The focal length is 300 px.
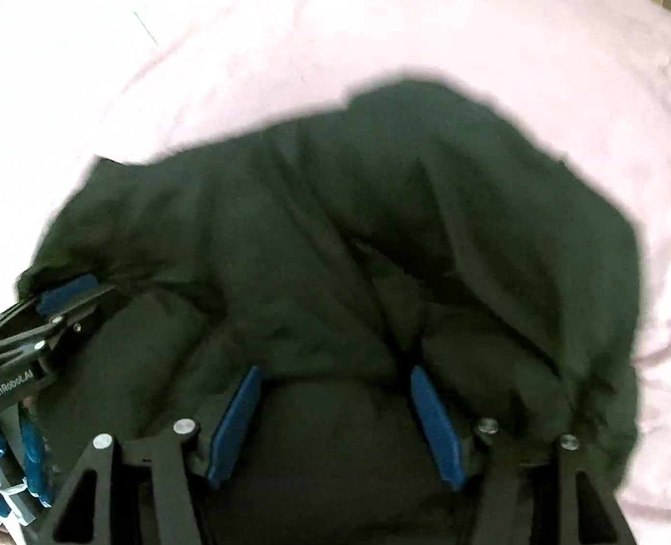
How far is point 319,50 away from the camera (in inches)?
13.84

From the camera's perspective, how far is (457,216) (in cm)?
10.5

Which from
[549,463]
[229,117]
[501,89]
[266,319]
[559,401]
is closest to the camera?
[549,463]

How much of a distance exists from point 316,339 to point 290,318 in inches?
0.55

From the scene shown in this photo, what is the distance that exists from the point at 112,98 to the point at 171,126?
0.518 m

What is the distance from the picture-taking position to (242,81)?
36.9 cm

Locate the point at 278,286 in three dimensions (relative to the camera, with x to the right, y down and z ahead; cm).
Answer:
(-2.4, 0.6, 12.5)

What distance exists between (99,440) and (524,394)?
13.9 cm

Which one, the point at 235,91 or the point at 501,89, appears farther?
the point at 235,91

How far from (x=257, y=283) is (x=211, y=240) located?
3.5cm

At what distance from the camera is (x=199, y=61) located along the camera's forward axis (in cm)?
47.7

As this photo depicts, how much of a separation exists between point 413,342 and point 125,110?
745 millimetres

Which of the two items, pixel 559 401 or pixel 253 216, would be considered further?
pixel 253 216

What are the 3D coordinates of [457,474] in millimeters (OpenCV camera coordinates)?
(32, 52, 61)

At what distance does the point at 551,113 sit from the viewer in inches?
8.59

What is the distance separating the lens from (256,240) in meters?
0.130

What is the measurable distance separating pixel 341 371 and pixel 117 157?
53.2 centimetres

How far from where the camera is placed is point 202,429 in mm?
72

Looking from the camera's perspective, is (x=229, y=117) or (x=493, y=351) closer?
(x=493, y=351)

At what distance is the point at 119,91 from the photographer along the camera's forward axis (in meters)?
0.586

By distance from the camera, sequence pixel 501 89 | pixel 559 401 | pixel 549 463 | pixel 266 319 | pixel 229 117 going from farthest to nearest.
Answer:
pixel 229 117 → pixel 501 89 → pixel 266 319 → pixel 559 401 → pixel 549 463

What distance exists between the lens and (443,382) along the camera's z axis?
10.3 cm

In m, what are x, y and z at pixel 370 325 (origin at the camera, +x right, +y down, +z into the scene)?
(0.014, 0.021, 0.118)
